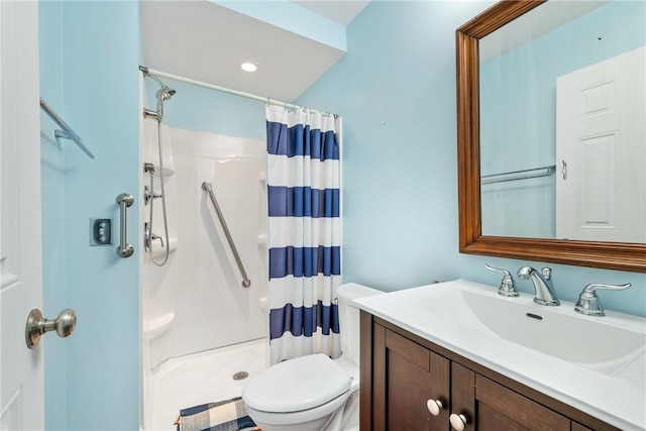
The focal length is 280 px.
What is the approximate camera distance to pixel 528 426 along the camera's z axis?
51 centimetres

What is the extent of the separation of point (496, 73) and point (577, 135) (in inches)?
14.9

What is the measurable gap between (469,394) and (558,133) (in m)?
0.85

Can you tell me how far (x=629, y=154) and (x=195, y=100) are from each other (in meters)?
2.56

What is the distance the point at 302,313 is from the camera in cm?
167

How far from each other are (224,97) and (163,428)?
2.33 m

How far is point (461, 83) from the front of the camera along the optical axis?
1.13 m

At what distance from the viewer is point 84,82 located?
1.13m

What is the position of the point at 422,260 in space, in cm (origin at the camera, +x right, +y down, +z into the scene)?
(47, 22, 133)

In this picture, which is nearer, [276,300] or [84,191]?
[84,191]

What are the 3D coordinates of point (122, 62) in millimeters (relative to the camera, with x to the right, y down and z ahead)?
(-859, -658, 1201)

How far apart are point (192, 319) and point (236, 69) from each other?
6.36 ft

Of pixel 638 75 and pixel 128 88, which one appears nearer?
pixel 638 75

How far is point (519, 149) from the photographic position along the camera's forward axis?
3.32 ft

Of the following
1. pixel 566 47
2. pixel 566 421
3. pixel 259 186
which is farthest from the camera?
pixel 259 186

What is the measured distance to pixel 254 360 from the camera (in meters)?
2.14

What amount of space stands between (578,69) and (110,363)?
204cm

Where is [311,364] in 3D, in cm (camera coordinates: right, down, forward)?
(-6, 73, 136)

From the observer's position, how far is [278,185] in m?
1.61

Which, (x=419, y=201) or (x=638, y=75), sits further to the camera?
(x=419, y=201)

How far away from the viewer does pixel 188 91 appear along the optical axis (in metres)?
2.27

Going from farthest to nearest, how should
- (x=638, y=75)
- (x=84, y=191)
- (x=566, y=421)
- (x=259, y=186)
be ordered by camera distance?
(x=259, y=186) → (x=84, y=191) → (x=638, y=75) → (x=566, y=421)

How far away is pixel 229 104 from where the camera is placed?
2.44 m
